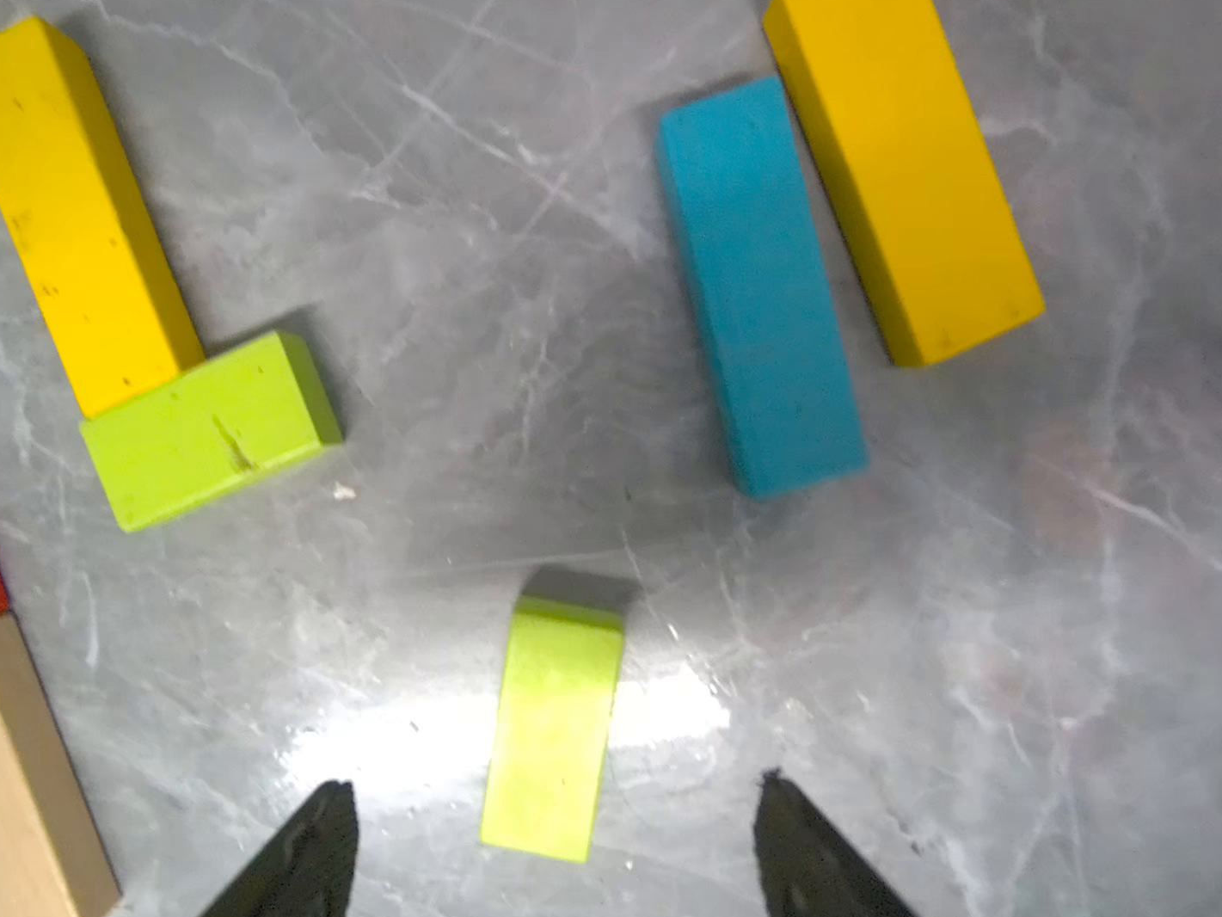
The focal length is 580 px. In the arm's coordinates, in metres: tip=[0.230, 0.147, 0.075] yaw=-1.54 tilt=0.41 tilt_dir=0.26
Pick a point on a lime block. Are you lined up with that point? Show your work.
Lime block: at (549, 731)
Where the gripper would land: (553, 682)
Gap right in the picture: about 0.000 m
Gap up in the picture: about -0.013 m
Picture right, in the arm's axes = (cos(yaw), sin(yaw)) = (cos(-1.54), sin(-1.54)) = (0.031, -1.000)
Picture up, in the arm's axes = (-sin(yaw), cos(yaw)) = (1.000, 0.031)
Move = gap right * picture right + gap up * picture up = 0.000 * (0.031, -1.000) + (-0.013) * (1.000, 0.031) = (-0.013, 0.000) m
Target = tip + move = (0.230, 0.147) + (-0.013, 0.000) = (0.217, 0.147) m
Length of the move = sqrt((-0.013)^2 + 0.000^2) = 0.013 m
Lined up (within 0.02 m)? 0.013 < 0.02, so yes
